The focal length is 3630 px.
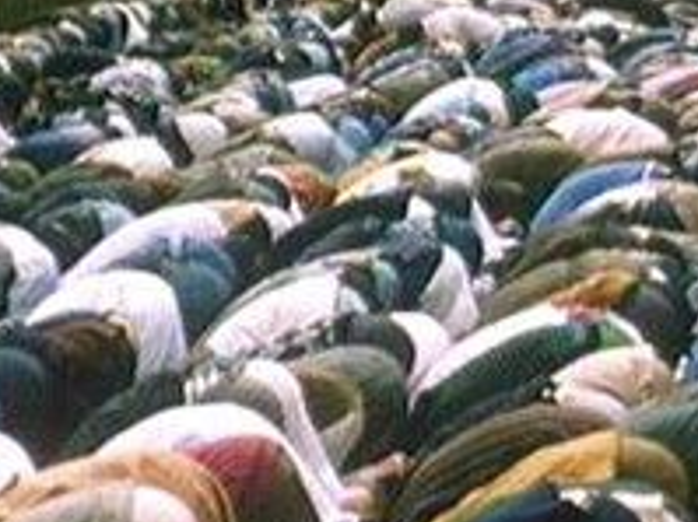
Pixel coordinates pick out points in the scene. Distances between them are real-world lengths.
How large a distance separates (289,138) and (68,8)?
10115mm

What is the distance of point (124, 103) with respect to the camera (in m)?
22.9

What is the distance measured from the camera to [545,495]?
28.9ft

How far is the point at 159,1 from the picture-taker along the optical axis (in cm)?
3151

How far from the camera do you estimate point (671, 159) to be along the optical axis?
62.1 feet

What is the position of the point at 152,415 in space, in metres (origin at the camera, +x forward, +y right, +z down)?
(11.49, -0.62, 0.49)

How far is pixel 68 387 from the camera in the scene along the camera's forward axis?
12.9 m

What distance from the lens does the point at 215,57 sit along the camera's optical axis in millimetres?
26993

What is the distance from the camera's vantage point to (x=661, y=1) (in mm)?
35723

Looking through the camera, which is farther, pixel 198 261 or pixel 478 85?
pixel 478 85

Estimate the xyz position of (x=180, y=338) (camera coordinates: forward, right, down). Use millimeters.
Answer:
(14006, -645, 296)

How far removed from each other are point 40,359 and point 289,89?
11.4m

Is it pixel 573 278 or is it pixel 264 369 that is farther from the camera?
pixel 573 278

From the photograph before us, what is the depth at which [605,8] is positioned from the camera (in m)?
33.8

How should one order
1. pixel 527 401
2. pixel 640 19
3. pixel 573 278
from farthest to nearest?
pixel 640 19
pixel 573 278
pixel 527 401

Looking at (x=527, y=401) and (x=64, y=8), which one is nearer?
(x=527, y=401)

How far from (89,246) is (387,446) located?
4158mm

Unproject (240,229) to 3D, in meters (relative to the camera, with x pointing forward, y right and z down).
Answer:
(16.06, -0.48, -0.14)

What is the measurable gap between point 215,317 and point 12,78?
372 inches

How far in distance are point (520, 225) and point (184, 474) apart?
843 centimetres

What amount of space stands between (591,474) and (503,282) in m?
5.54

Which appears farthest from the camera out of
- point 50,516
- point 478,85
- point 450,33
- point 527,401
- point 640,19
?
point 640,19

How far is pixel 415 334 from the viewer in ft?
43.9
